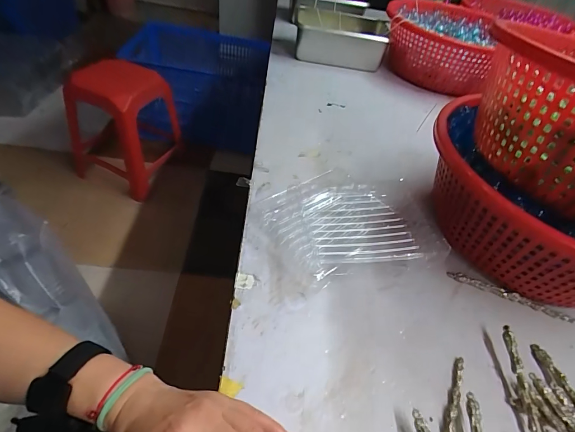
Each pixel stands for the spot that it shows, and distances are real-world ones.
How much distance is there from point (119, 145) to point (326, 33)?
1.050 m

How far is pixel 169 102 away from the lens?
1.306 meters

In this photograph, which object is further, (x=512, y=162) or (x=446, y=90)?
(x=446, y=90)

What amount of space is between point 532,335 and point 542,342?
0.040ft

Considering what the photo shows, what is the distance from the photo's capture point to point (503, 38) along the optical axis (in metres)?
0.370

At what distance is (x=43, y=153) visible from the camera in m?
1.388

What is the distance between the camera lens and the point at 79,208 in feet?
4.287

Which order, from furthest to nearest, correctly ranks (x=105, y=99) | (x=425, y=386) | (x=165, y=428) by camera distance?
(x=105, y=99) > (x=425, y=386) > (x=165, y=428)

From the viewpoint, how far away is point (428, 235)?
1.375 ft

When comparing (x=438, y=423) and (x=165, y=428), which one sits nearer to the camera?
(x=165, y=428)

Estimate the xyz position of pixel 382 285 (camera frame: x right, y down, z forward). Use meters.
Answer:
(0.119, 0.086, 0.415)

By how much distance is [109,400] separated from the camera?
0.932 ft

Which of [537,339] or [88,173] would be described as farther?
[88,173]

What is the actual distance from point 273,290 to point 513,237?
0.902 feet

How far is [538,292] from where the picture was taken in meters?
0.406

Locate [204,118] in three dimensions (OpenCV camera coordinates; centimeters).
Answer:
(-36.1, -42.4, 144.7)

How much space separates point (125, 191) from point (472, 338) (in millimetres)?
1303

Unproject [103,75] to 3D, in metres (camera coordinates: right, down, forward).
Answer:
(-0.624, -0.476, 1.133)

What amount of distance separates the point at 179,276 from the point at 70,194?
0.621 meters

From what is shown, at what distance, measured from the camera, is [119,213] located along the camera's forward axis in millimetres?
1307

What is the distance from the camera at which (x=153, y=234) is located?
1.248 meters

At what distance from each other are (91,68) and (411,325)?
3.960 feet

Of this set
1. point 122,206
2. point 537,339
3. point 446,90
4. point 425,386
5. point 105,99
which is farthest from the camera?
point 122,206
